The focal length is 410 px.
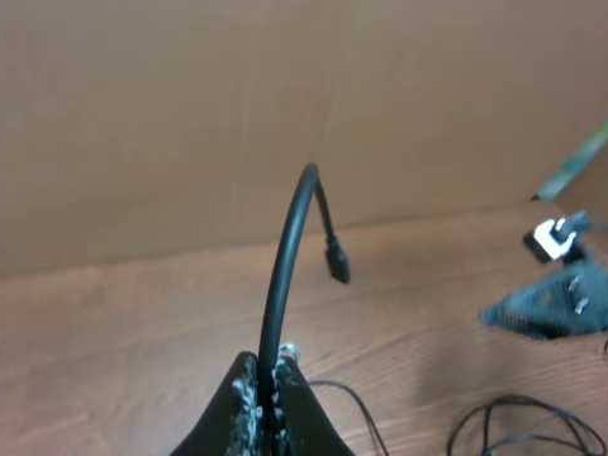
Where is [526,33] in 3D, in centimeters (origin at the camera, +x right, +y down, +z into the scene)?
(35.1, -30.9, 67.9)

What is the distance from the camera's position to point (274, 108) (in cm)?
60.7

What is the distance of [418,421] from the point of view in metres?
0.641

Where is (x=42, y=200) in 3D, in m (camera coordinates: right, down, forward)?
(-0.380, -0.040, 0.566)

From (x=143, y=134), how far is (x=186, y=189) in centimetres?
12.3

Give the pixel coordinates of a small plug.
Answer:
[341, 266]

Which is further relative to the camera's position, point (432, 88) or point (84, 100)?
point (432, 88)

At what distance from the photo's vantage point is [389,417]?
633 mm

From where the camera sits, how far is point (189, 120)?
0.567 metres

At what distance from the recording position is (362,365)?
68.2cm

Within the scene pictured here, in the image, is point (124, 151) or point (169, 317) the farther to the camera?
point (169, 317)

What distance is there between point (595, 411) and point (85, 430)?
809mm

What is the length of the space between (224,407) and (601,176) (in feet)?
3.947

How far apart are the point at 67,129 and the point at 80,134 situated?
1.6 centimetres

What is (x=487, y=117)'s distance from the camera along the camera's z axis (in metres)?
0.798

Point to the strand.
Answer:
(288, 255)

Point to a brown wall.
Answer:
(118, 114)

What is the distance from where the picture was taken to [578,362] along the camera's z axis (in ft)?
2.594

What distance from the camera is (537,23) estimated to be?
0.672 metres

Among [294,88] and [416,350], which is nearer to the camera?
[294,88]
